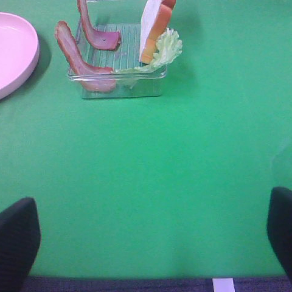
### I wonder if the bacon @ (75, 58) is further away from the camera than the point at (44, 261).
Yes

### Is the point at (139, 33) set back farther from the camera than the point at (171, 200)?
Yes

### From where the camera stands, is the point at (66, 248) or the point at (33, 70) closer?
The point at (66, 248)

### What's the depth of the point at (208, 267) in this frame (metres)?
0.309 m

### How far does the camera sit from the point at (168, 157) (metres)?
0.378 m

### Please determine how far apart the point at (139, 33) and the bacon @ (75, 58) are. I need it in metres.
0.145 m

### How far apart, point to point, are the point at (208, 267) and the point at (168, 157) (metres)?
0.131 m

